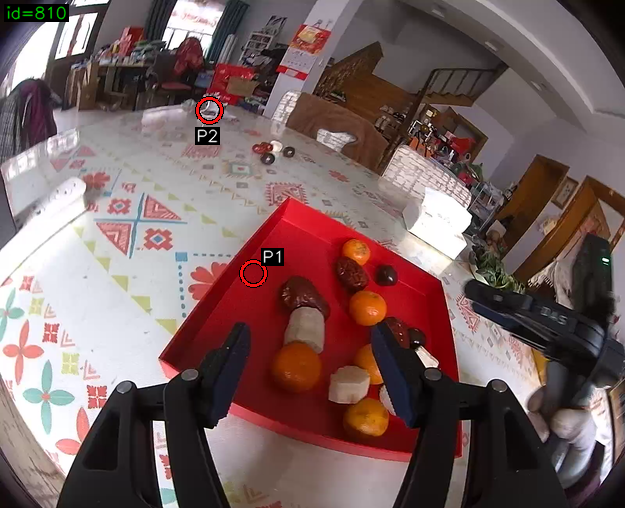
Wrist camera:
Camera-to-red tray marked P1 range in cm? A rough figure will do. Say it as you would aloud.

twenty-two centimetres

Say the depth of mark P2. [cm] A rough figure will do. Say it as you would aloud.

fifty-two centimetres

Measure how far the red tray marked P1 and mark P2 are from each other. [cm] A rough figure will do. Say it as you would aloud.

fifty-seven centimetres

